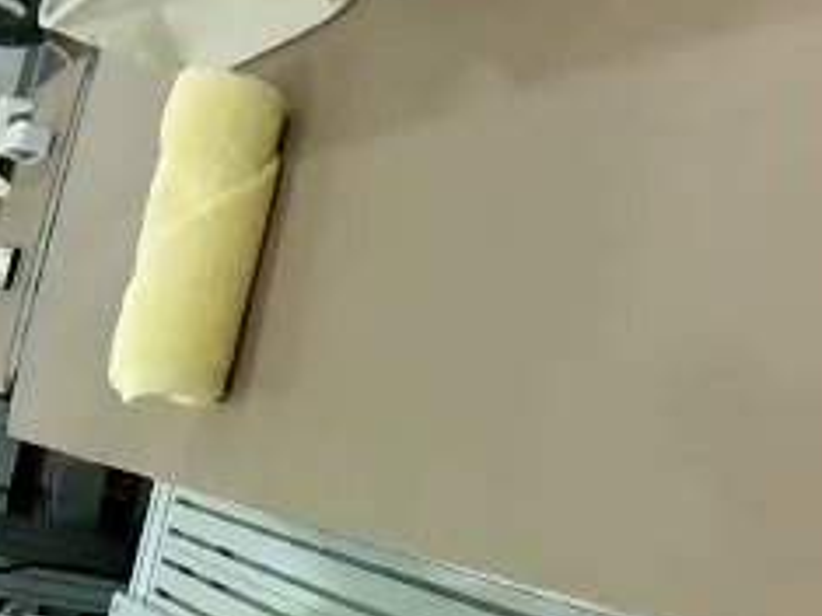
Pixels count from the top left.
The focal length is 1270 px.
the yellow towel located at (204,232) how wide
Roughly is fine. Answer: 0.08 metres.
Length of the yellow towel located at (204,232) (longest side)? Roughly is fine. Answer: 0.21 metres.
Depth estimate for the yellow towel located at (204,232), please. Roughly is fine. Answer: 0.78 metres.
